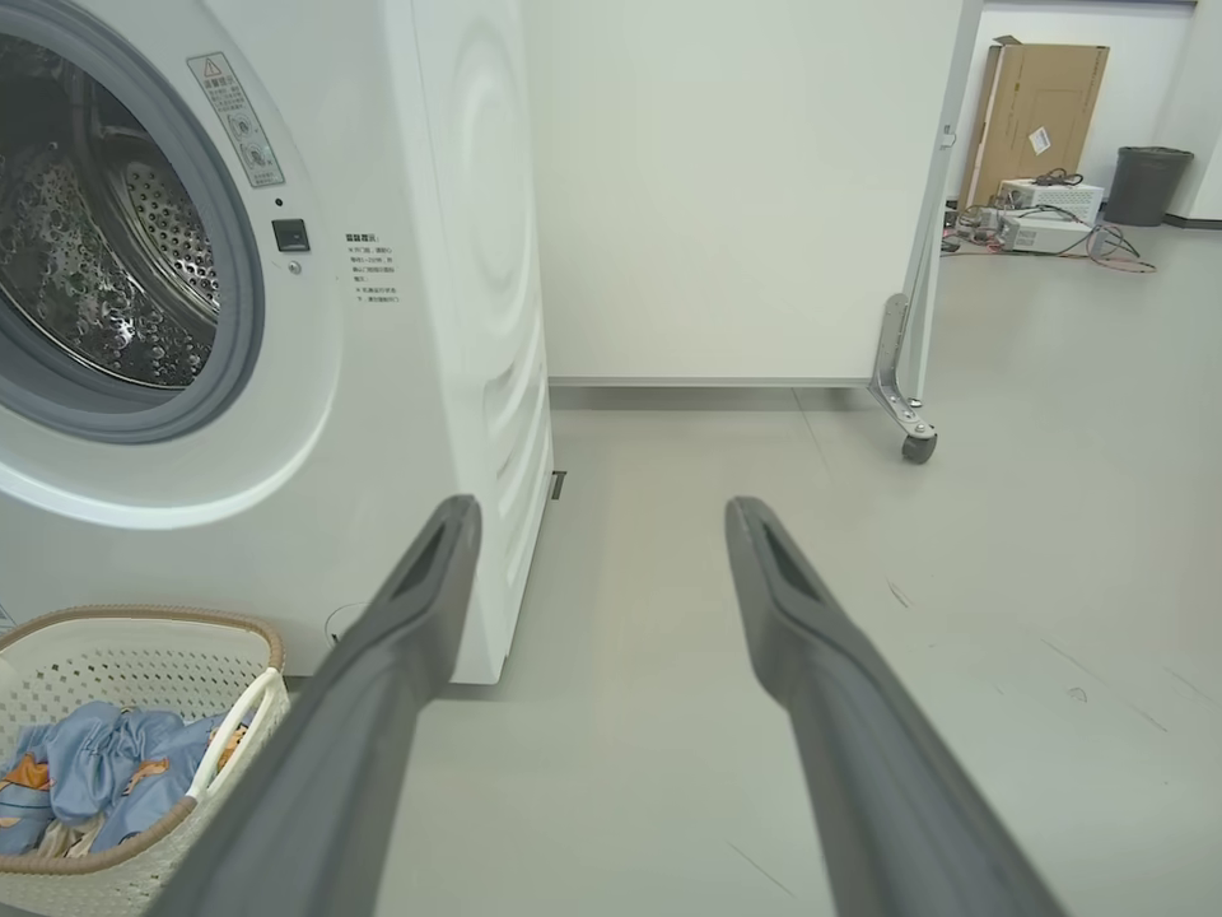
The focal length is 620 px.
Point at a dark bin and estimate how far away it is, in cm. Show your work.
Pixel: (1147, 163)
Endpoints: (1113, 178), (1174, 193)
Span in pixels = sqrt((1174 - 1113)^2 + (193 - 178)^2) = 63 px
True span ≈ 21.5 cm
Depth = focal length * true span / span in pixels = 620 * 21.5 / 63 = 211.6 cm
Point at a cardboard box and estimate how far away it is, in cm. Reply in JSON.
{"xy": [1040, 87], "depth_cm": 229.3}
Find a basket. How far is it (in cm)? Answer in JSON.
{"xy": [186, 660], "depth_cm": 58.7}
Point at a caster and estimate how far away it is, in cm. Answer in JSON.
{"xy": [915, 447], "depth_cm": 97.9}
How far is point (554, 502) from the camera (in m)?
0.943
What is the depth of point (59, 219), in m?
0.561
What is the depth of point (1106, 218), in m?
2.375
